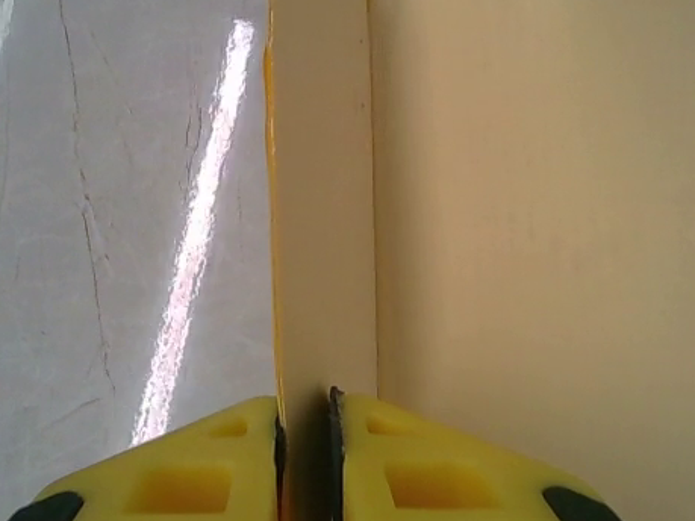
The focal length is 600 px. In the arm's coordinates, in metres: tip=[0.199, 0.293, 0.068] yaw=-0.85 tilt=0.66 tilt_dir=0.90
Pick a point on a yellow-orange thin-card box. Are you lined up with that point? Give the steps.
Yellow-orange thin-card box: pixel (565, 235)
Going straight down, the gripper lands at: (309, 430)
Gap right in the image ≈ 0.054 m
Gap up in the image ≈ 0.036 m
Image right, in the arm's axes = (cos(yaw), sin(yaw)) = (cos(-0.85), sin(-0.85)) = (0.660, -0.751)
Image up, in the arm's axes = (-sin(yaw), cos(yaw)) = (0.751, 0.660)
Move = gap right · image right + gap up · image up = 0.054 · (0.660, -0.751) + 0.036 · (0.751, 0.660) = (0.063, -0.017) m
Goal = tip + move = (0.199, 0.293) + (0.063, -0.017) = (0.262, 0.276) m
Distance to move = √(0.063² + (-0.017)²) = 0.065 m
Lined up (within 0.02 m)? 0.065 ≥ 0.02, so no
